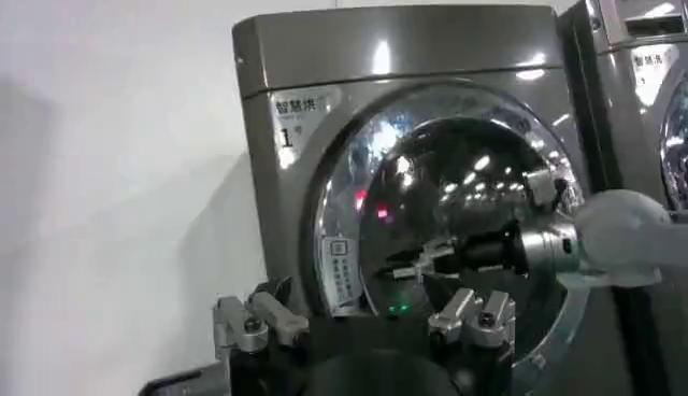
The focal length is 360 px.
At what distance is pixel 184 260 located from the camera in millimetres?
1194

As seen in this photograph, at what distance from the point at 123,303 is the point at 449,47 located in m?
1.200

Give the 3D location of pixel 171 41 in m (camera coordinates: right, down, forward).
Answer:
(-0.620, -0.575, 1.259)

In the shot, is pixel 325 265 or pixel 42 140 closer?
pixel 325 265

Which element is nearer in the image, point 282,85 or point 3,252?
point 282,85

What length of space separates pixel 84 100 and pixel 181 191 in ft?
1.412

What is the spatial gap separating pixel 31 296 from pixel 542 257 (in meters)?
1.382

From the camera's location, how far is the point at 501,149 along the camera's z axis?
2.135 feet

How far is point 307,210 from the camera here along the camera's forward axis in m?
0.573

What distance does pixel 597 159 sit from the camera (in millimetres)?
758

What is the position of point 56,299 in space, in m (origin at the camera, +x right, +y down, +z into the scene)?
(-0.897, 0.301, 1.094)

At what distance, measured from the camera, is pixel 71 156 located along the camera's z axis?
114.6 centimetres

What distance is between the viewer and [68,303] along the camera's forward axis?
110.1cm

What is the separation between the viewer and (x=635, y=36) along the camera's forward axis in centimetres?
75.7

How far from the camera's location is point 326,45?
0.595 metres

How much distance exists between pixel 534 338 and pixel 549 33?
0.588 m

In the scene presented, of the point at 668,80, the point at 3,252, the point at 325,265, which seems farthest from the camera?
the point at 3,252

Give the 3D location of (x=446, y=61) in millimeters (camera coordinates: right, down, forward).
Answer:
(184, -255, 641)

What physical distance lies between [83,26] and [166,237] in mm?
770

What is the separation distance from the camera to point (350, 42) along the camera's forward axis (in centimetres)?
60.4

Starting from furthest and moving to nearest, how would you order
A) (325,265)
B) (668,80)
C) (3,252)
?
(3,252), (668,80), (325,265)

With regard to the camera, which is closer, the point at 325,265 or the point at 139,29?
the point at 325,265

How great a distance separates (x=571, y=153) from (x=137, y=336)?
1317mm
